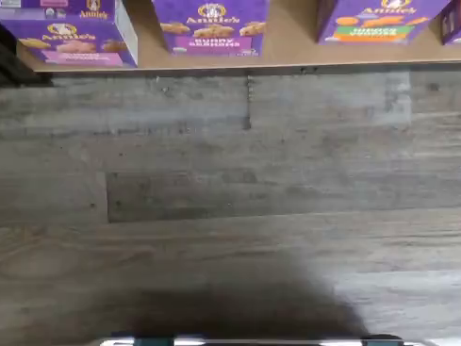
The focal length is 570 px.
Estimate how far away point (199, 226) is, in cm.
93.3
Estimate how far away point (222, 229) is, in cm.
93.2
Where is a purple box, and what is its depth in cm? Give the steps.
Pixel: (228, 27)
Opposite edges: (162, 28), (265, 28)
Span in pixels = 265 - 162 = 103 px
True span ≈ 13.6 cm
Distance from the camera = focal length * true span / span in pixels = 570 * 13.6 / 103 = 75.3 cm
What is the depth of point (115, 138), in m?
0.938
